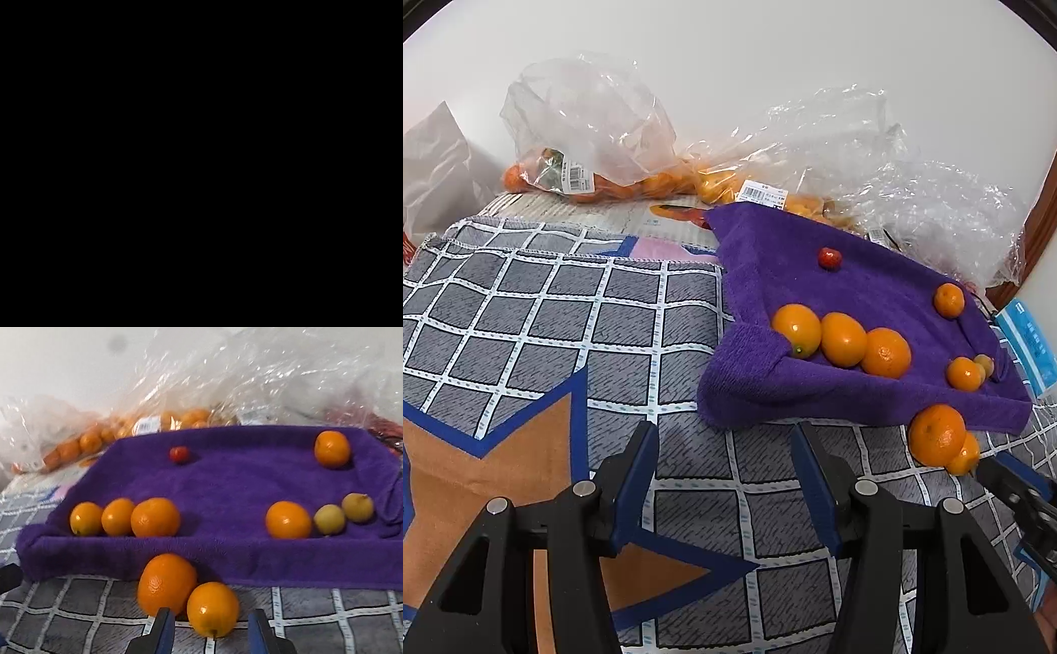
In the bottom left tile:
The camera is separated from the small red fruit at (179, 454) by 31.7 centimeters.
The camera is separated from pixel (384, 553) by 13.6 centimeters.
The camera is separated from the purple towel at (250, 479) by 27.4 centimeters.
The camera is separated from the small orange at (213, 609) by 13.2 centimeters.
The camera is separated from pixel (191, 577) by 15.4 centimeters.
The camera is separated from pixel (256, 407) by 34.7 centimeters.
